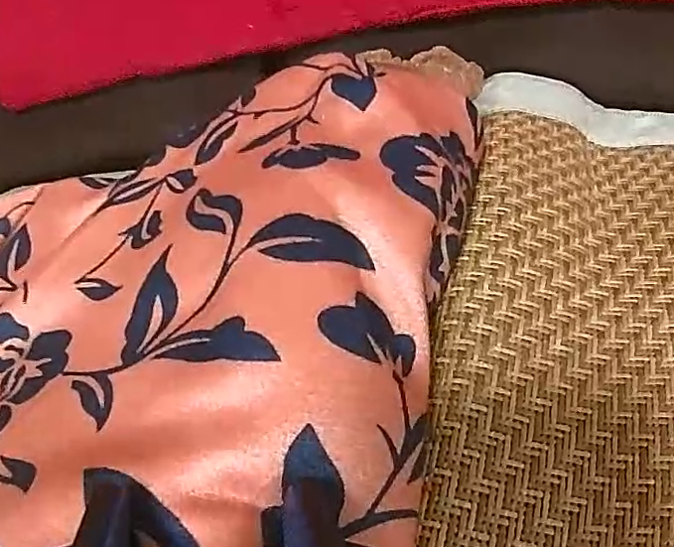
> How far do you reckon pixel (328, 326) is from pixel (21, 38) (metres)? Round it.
about 0.40 metres
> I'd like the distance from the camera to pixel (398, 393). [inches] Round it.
about 6 inches
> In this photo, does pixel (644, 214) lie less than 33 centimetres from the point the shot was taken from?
yep
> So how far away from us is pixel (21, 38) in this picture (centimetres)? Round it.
about 40 centimetres
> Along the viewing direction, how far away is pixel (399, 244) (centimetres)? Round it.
about 17 centimetres
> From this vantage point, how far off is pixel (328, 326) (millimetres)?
about 145 millimetres
